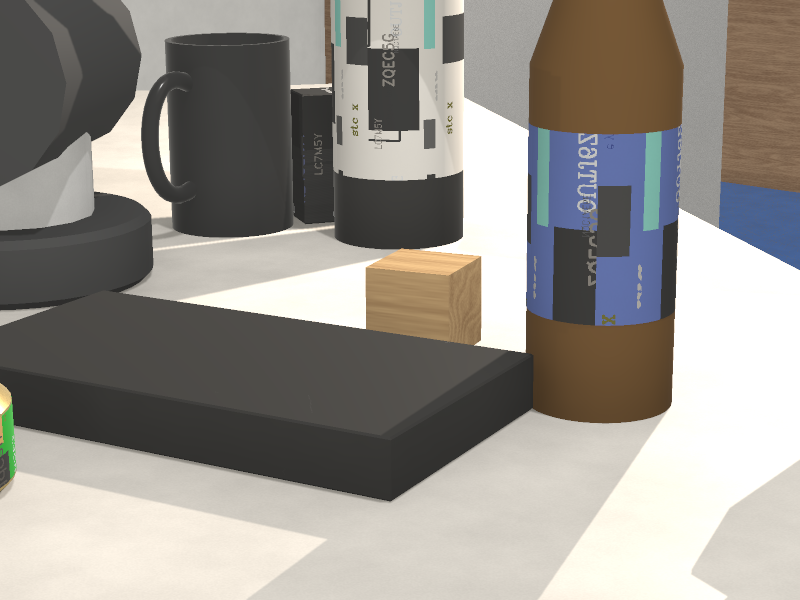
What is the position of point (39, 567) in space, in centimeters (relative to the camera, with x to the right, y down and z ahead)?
(-11.4, 8.5, 53.8)

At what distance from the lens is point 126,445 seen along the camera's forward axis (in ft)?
2.114

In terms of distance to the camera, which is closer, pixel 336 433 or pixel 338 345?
pixel 336 433

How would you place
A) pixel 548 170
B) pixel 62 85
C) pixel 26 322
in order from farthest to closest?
pixel 62 85 > pixel 26 322 > pixel 548 170

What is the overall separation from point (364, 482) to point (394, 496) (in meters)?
0.012

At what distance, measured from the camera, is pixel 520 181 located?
116.3 cm

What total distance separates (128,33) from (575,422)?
376mm

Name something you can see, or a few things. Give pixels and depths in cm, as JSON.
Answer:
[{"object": "box", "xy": [259, 390], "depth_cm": 63.6}, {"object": "cube", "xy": [426, 295], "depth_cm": 74.7}]

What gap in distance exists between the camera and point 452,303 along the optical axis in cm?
74.7

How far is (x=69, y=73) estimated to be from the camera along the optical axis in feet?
2.691

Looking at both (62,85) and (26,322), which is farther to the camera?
(62,85)

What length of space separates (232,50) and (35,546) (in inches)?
18.64

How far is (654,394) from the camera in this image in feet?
2.214

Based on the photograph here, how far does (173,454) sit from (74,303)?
15.3cm

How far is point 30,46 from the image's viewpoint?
812mm

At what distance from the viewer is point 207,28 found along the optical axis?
5381 mm

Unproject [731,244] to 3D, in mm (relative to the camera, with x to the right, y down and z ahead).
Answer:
(190, -32, 973)

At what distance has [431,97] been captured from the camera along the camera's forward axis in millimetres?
949
